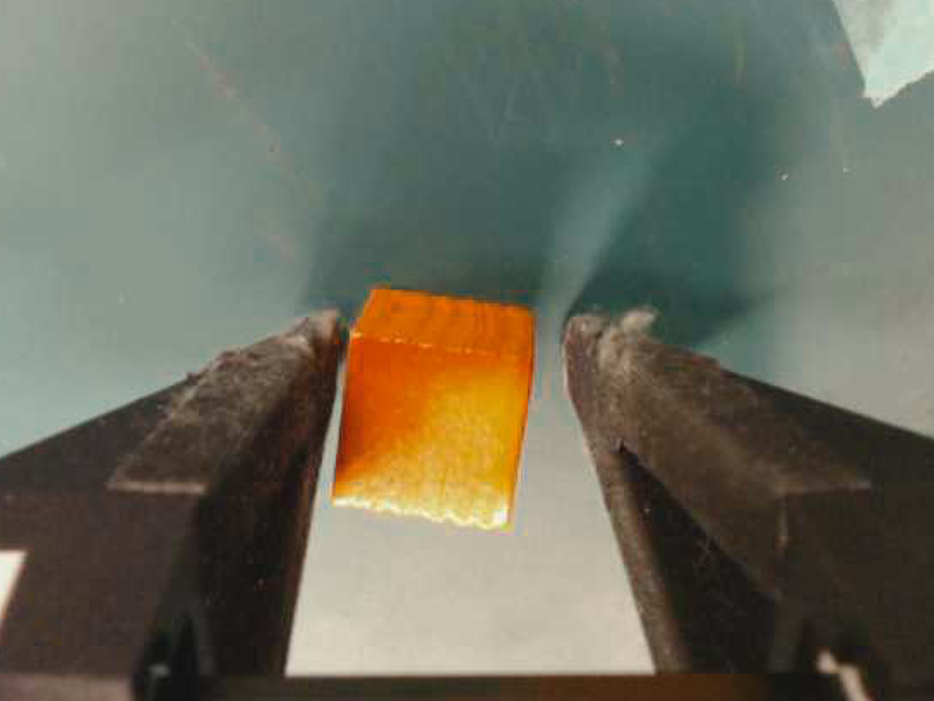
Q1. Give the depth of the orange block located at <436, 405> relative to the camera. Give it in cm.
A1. 14.7 centimeters

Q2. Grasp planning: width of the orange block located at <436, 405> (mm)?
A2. 27 millimeters

